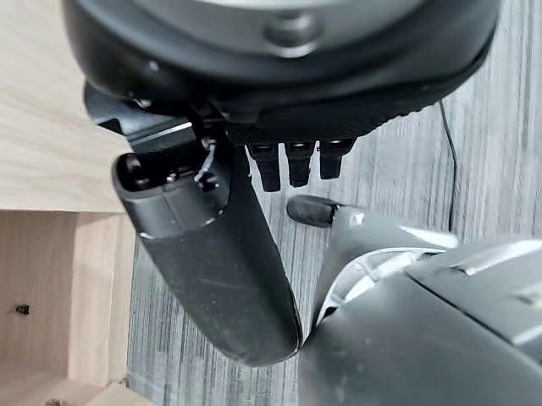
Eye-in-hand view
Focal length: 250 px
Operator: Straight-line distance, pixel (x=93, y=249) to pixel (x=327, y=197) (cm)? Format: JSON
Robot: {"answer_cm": 49.7}
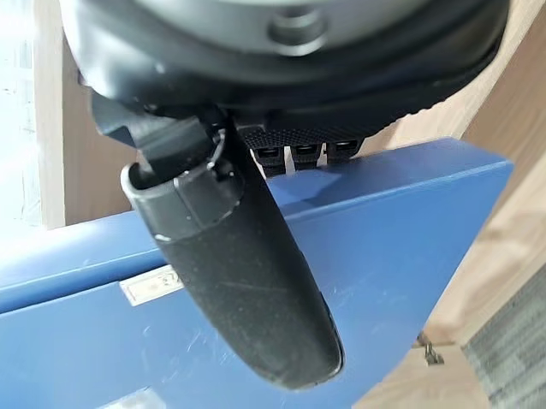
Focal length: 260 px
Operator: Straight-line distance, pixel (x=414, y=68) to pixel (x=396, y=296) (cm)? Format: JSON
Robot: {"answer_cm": 12.6}
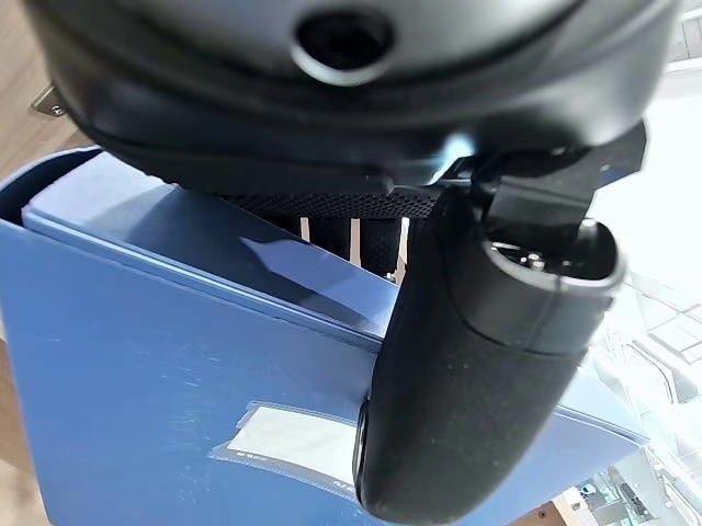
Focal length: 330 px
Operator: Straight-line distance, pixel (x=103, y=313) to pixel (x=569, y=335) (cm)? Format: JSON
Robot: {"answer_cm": 10.9}
